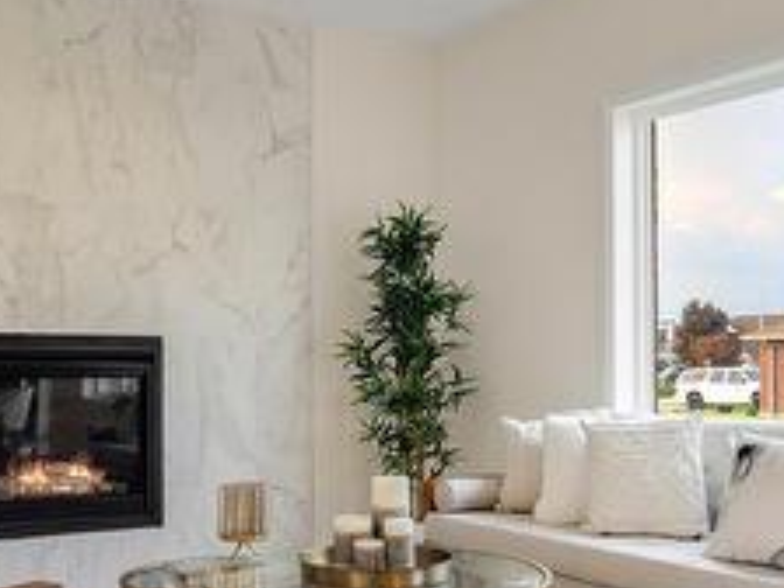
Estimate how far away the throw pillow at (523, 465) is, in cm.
450.4
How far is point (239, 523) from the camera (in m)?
3.318
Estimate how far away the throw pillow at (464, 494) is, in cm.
461.5
